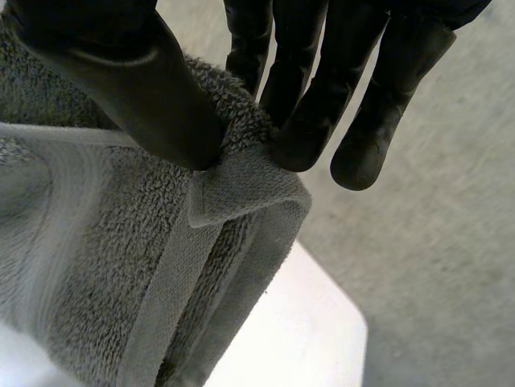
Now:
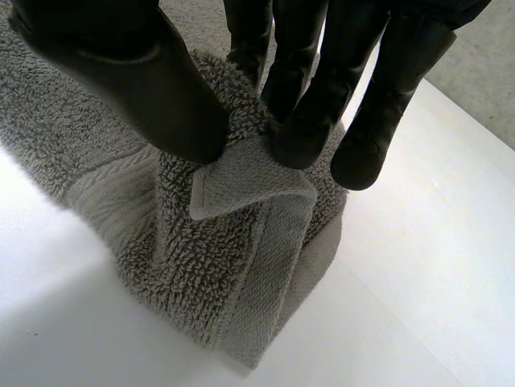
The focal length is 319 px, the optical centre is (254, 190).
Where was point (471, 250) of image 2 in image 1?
[222, 369]
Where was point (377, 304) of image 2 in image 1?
out of view
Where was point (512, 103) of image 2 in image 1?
[313, 227]
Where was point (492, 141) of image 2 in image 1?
[296, 256]
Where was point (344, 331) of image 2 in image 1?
out of view
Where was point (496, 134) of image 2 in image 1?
[305, 247]
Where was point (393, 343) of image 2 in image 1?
out of view
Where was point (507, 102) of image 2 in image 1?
[310, 226]
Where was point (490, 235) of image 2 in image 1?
[245, 353]
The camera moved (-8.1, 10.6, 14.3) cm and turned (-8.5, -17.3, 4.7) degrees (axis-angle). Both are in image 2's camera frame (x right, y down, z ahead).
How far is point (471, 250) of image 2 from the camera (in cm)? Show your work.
Same point in image 1: (222, 369)
Lens distortion: small
With the camera's turn undone = (222, 369) rotated by (8.5, 17.3, -4.7) degrees = (331, 312)
Parallax in x = 331 - 471 = -140 px
Pixels from centre = 331 - 254 = 77 px
Depth = (focal length × move right - pixels from centre × move ahead) / parallax = (319 × (-8.1) - 77 × 14.3) / (-140) = (-2583.9 - 1101.1) / (-140) = -3685 / (-140) = 26.3 cm
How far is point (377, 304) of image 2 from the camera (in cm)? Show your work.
Same point in image 1: out of view, so can't triangulate
Depth by eye ≈ 18.6 cm
